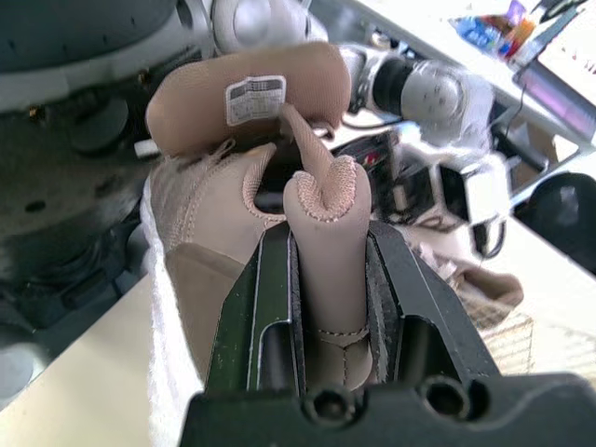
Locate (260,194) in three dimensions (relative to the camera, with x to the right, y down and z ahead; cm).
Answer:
(-1.3, -1.0, 12.5)

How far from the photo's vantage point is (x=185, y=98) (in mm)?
136

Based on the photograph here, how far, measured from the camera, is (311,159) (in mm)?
112

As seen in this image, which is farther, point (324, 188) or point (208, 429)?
point (324, 188)

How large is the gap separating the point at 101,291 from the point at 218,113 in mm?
480

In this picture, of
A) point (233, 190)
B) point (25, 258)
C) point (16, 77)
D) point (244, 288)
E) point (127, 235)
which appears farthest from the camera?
point (127, 235)

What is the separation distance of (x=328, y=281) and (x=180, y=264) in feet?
0.199

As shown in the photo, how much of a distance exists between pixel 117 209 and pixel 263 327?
321mm

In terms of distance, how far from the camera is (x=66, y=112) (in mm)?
200

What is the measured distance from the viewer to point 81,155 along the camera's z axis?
235 millimetres

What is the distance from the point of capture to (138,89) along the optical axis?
22.9 centimetres

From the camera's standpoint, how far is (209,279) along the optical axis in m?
0.114

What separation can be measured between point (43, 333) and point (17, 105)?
42.1 centimetres

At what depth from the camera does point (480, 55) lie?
4.275ft

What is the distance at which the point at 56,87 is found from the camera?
184mm

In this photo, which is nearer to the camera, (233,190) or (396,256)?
(396,256)

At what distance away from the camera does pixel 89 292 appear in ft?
1.649

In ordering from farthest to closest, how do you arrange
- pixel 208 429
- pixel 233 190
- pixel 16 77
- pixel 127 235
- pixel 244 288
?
pixel 127 235 > pixel 16 77 > pixel 233 190 > pixel 244 288 > pixel 208 429

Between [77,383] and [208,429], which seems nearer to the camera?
[208,429]

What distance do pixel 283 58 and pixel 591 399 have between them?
13.5cm

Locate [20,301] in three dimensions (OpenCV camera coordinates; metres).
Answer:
(-0.340, 0.098, 0.437)

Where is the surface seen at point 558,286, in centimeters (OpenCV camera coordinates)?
(43.2, 10.8, 59.2)

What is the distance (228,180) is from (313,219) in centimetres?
6.2
